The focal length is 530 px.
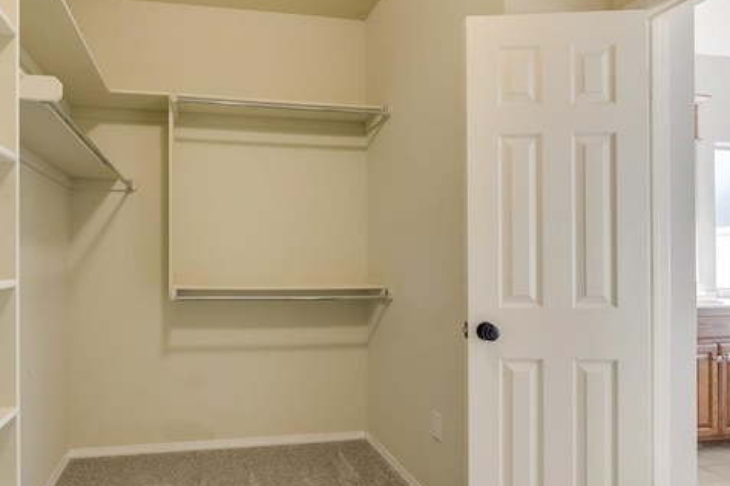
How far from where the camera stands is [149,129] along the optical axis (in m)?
3.03

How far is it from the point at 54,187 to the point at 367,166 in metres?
1.80

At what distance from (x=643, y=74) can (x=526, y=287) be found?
0.83 meters

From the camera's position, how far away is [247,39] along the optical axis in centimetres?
324

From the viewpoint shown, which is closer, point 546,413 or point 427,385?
point 546,413

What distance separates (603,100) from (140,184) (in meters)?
2.44

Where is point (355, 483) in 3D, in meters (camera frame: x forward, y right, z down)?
(2.67, -0.06, 1.22)

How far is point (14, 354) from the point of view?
1.23 metres

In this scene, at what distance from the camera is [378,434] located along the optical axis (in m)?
3.17

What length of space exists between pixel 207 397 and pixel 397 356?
1199 mm

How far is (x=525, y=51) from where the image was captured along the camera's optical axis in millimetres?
1879

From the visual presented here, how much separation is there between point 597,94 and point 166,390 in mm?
2698

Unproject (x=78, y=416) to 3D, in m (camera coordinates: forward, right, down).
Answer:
(2.93, -1.65, 1.00)

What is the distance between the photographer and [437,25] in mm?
2426

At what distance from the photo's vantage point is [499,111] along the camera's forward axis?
188 centimetres

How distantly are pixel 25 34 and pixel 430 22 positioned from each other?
172 centimetres

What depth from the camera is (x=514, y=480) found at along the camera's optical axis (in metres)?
1.87

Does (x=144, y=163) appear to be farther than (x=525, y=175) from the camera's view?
Yes

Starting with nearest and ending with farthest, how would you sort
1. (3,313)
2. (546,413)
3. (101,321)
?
(3,313), (546,413), (101,321)

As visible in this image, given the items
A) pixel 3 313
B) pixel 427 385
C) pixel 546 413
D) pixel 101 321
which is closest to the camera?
pixel 3 313

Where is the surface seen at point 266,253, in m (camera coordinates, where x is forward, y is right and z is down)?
(3.24, -0.62, 0.07)

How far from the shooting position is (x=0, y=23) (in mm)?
1152

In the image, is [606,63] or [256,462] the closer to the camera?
[606,63]
